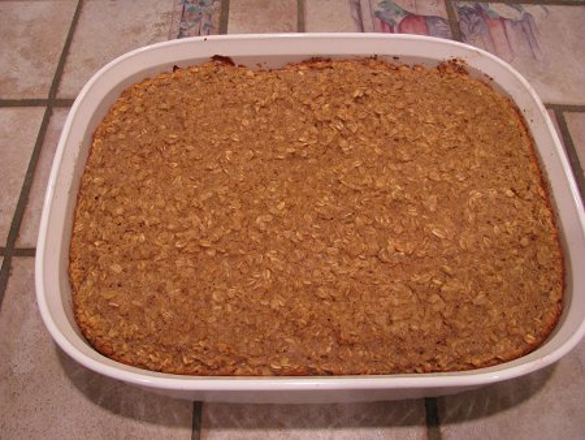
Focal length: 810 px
What depth does the camera see the beige floor tile seen at (40,181) at (m)?

0.605 m

